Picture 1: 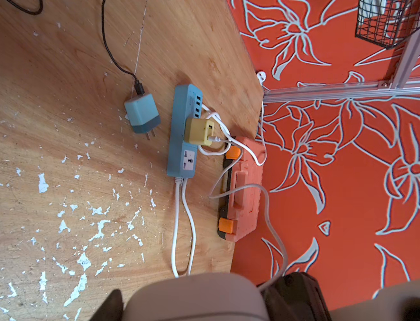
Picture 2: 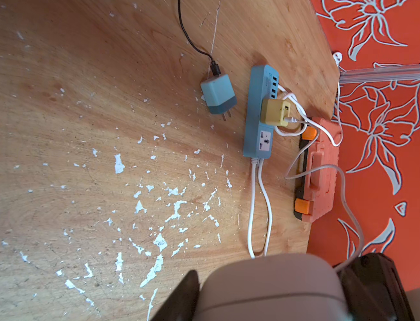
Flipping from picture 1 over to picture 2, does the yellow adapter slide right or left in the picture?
right

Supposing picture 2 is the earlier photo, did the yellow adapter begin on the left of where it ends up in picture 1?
no

